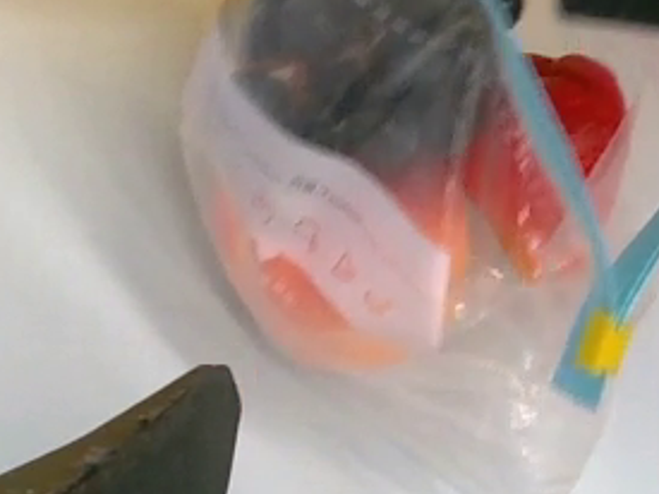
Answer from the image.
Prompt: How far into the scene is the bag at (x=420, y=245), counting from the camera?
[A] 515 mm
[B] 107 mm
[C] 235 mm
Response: [C] 235 mm

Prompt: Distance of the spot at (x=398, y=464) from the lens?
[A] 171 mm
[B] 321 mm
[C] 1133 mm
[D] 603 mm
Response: [B] 321 mm

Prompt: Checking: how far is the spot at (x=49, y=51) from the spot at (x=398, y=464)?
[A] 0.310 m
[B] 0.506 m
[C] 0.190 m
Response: [C] 0.190 m

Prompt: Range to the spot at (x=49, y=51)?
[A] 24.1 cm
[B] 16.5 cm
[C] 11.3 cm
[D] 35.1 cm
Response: [D] 35.1 cm

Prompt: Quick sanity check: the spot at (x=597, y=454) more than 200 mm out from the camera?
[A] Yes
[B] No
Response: [A] Yes

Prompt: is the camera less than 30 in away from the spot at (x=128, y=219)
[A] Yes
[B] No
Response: [A] Yes

